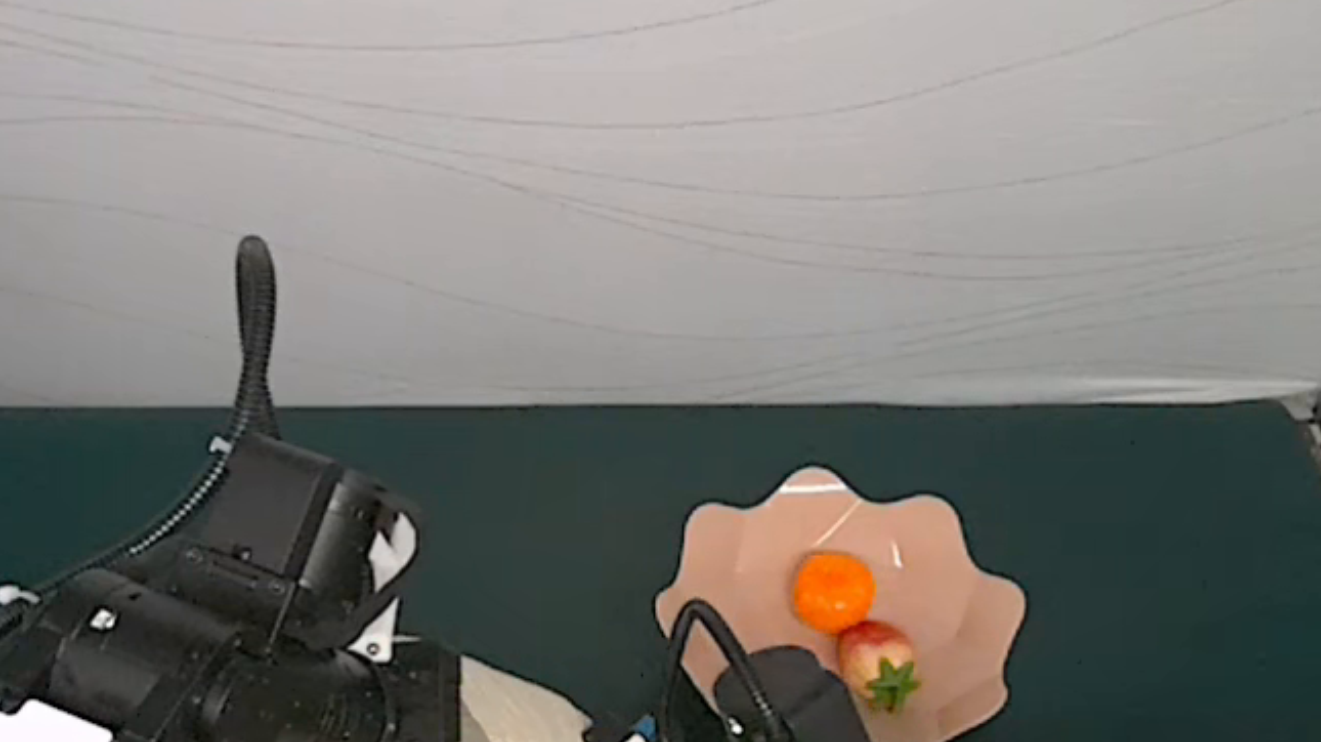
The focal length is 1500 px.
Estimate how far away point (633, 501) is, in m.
1.081
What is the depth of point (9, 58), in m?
1.026
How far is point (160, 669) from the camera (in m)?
0.506
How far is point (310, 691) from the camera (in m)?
0.602
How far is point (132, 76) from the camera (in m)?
1.039
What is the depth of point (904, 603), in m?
1.101
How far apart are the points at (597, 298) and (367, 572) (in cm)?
63.5
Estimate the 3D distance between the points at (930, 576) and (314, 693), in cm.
64.9
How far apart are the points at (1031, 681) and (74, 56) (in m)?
0.780
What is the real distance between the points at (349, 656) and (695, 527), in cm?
46.4
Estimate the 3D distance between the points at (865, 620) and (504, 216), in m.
0.400
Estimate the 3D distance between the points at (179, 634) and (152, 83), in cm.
66.2
